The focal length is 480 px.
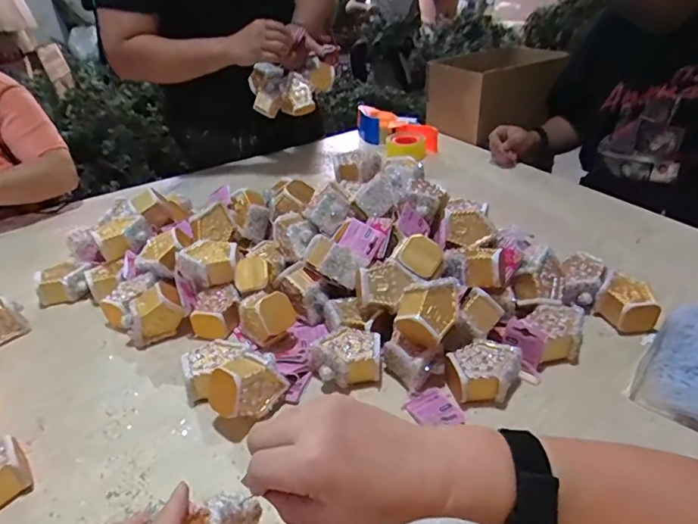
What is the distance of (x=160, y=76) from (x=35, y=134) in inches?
11.36

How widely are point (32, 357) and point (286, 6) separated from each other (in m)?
0.981

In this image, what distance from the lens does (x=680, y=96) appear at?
35.41 inches

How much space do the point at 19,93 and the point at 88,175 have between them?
1.366 meters

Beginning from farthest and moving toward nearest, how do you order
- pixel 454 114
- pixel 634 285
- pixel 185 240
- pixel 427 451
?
pixel 454 114
pixel 185 240
pixel 634 285
pixel 427 451

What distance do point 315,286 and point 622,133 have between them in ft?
2.554

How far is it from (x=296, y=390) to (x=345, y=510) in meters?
0.312

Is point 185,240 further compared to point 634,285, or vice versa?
point 185,240

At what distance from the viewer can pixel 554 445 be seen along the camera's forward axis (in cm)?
31.4

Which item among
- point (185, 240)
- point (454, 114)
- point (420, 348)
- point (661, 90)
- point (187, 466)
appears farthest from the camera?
point (454, 114)

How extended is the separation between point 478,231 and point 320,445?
489mm

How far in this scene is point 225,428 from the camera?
537mm

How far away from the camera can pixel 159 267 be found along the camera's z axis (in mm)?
725

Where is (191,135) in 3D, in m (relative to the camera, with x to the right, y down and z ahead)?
(-0.395, -0.318, 1.201)

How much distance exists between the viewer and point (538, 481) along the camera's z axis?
0.271 meters

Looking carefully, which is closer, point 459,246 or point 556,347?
point 556,347

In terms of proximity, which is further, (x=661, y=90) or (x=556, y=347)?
(x=661, y=90)

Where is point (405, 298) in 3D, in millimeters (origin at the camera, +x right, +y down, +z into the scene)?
(67, 44, 572)

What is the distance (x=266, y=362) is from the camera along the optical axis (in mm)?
542

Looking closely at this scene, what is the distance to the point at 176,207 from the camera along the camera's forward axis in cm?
90.5

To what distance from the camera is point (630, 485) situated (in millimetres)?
296

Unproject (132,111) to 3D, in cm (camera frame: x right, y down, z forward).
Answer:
(-109.3, -76.0, 242.4)

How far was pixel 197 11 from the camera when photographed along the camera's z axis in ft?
3.124
